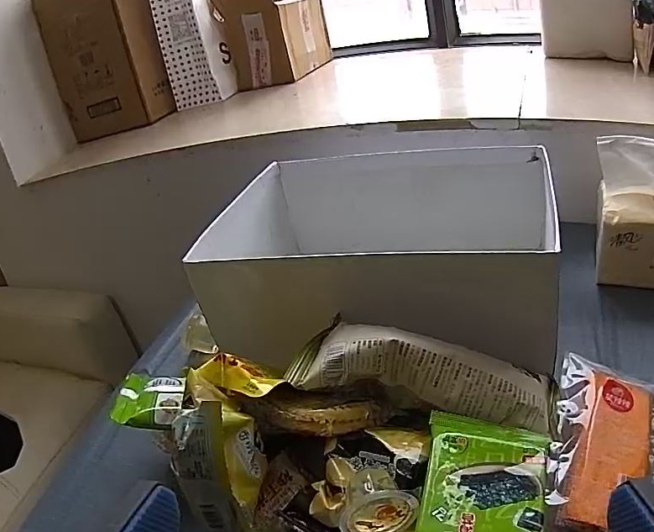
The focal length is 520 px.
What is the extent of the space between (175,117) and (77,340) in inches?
18.44

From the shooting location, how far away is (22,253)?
101.7 centimetres

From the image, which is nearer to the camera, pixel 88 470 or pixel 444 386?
pixel 444 386

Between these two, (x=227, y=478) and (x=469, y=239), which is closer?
(x=227, y=478)

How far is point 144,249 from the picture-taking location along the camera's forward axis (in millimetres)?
856

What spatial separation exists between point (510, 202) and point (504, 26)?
2.252ft

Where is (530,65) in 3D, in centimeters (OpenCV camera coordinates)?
(32.1, -34.2, 76.1)

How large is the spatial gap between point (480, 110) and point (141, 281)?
651 mm

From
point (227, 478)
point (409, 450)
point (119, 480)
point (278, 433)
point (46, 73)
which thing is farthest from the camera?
point (46, 73)

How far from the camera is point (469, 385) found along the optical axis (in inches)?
12.57

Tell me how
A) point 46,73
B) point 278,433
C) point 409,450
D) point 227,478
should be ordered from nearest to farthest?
point 227,478 → point 409,450 → point 278,433 → point 46,73

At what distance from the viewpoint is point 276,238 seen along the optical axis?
0.56 metres

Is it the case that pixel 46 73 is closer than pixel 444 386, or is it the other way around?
pixel 444 386

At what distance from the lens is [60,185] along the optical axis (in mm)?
849

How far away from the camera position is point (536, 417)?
0.30 metres

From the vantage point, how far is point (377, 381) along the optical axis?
342mm

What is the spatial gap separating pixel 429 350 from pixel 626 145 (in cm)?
29.3

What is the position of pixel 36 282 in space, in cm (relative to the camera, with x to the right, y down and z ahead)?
(-67.4, 1.7, 106.2)

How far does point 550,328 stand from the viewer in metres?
0.34

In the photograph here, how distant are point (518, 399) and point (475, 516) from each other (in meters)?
0.09

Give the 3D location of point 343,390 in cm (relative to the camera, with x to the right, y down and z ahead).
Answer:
(1.1, 8.7, 35.5)

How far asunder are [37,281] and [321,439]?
0.98 m

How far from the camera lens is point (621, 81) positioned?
62.2 cm
